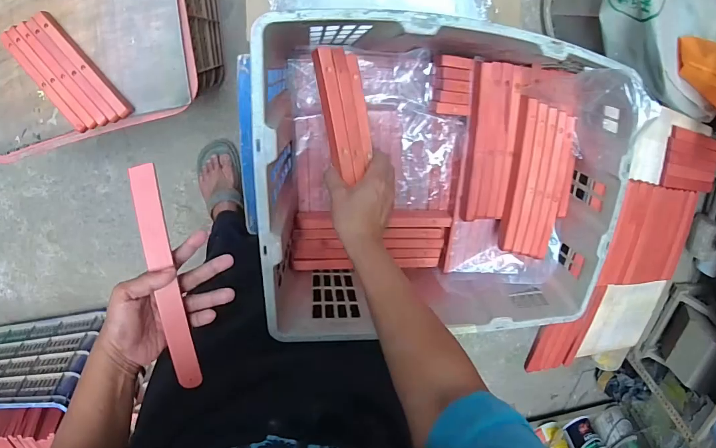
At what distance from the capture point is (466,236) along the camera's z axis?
2.007 feet

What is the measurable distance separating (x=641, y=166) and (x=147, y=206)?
2.653ft

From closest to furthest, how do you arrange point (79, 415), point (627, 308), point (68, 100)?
point (79, 415), point (68, 100), point (627, 308)

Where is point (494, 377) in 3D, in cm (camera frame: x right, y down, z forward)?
(50.9, 52.8, 134.5)

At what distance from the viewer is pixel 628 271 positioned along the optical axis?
2.411 feet

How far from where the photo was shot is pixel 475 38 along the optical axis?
488 millimetres

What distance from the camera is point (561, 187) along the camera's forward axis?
1.825 feet

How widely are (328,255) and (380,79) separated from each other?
0.266m

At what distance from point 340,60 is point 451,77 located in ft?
0.504

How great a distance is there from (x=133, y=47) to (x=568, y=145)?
0.623 meters

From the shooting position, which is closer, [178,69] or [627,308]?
[178,69]

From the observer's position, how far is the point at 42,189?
0.804m

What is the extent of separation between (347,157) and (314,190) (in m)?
0.118

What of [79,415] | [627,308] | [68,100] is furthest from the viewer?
[627,308]

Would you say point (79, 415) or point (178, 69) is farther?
point (178, 69)

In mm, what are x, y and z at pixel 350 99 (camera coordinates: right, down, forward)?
(-6, -145, 462)

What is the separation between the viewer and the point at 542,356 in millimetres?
801

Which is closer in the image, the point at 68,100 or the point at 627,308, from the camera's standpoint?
the point at 68,100

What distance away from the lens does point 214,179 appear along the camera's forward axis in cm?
86.3

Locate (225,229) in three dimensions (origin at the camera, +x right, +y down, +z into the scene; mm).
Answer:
(-272, 8, 818)

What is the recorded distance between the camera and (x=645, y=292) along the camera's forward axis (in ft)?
2.642

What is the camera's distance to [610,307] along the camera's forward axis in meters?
0.799

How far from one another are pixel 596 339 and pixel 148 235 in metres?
0.945
